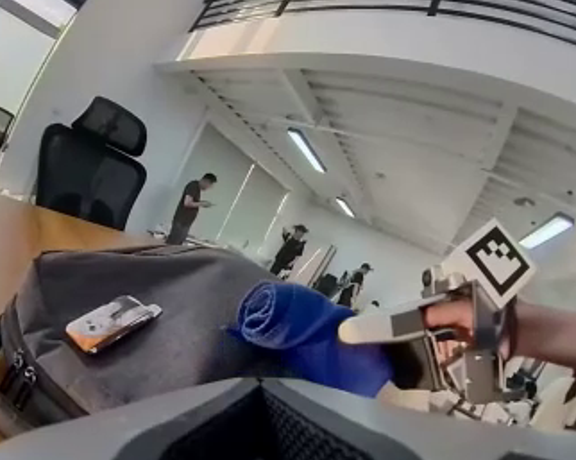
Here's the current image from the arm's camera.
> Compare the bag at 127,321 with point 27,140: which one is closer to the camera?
the bag at 127,321
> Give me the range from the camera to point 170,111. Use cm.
roughly 354 cm
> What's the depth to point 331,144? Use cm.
roughly 376 cm
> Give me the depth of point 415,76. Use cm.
roughly 168 cm
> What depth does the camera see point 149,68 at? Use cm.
roughly 306 cm
